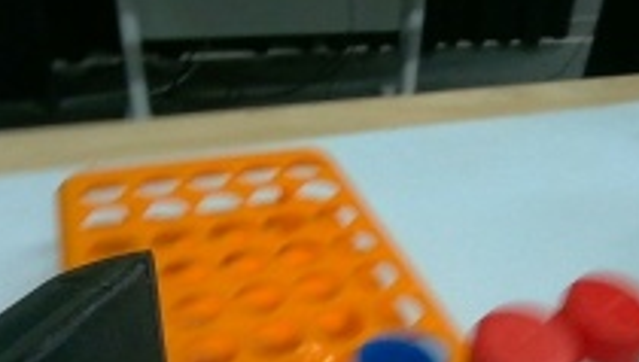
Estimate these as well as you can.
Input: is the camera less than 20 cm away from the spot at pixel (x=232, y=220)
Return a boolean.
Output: false
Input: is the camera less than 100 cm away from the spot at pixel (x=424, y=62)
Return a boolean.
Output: false
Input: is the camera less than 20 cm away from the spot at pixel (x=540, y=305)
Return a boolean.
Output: false
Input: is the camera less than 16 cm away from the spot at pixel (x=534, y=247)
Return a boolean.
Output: false
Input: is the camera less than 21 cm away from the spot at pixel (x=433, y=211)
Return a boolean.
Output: false
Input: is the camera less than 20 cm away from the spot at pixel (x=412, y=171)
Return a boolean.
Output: false
